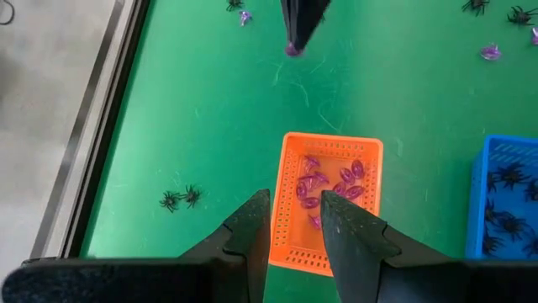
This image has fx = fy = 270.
### Which way to the blue tray at pixel <503, 204> from the tool tip, left or right?
Hmm, right.

### From the TCP, which is closer: the orange tray at pixel <298, 252> or the small purple trinket at pixel <490, 53>?
That would be the orange tray.

### Is the small black spider at pixel <172, 197> left or right of the gripper, and by how much?
About 15.9 cm left.

### Compute the up-down displacement of the blue tray at pixel <503, 204> from the gripper's pointing axis in the end effector's frame.
Just 10.3 cm down.

### Give me the range from the camera to the small black spider at pixel <172, 197>.
The small black spider at pixel <172, 197> sits about 40.7 cm away.

### What advance is still needed to bring the fingertips level with the blue tray at pixel <503, 204>?
Roughly 17.1 cm.

